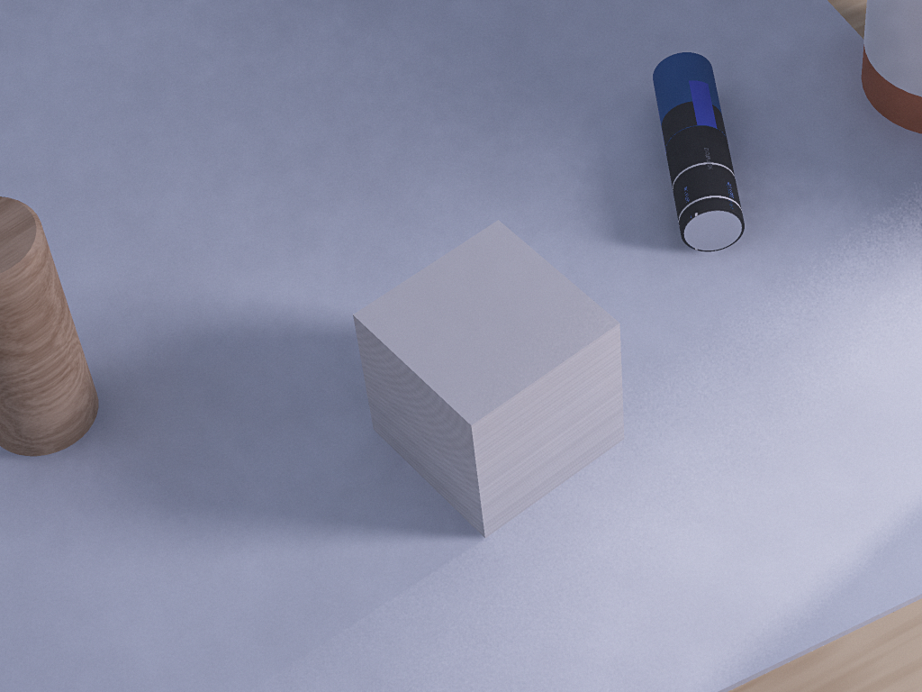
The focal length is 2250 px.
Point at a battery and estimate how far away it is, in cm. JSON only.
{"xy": [698, 152], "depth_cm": 64.6}
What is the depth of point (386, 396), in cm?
59.0
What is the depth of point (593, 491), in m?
0.59
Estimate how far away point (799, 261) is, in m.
0.64
